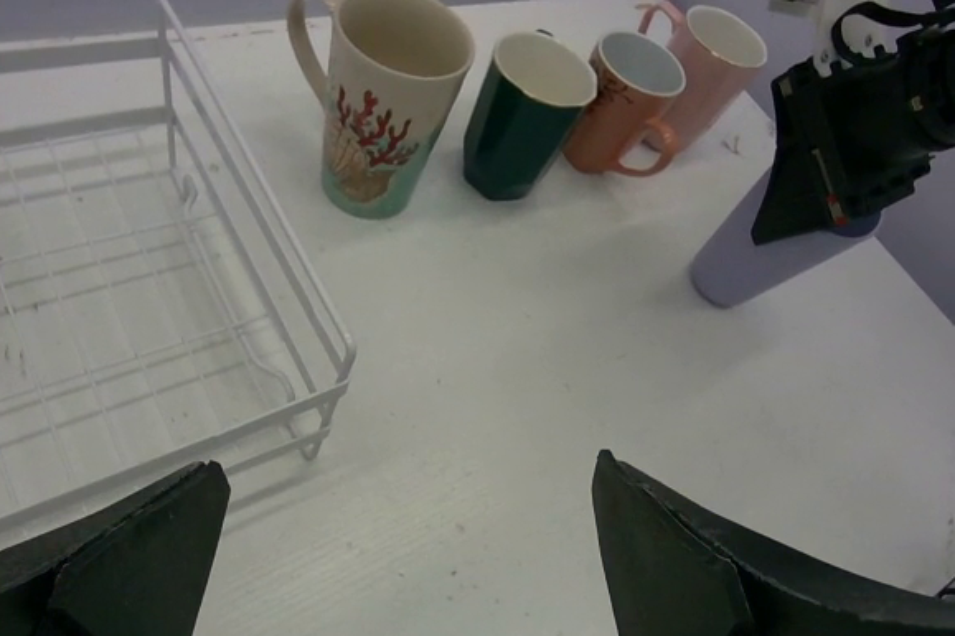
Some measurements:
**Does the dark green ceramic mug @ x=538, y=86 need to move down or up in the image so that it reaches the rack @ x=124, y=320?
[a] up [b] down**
b

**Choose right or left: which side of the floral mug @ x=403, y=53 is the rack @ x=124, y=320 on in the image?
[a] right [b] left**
b

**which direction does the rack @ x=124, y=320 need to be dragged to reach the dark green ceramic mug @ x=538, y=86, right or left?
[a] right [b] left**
a

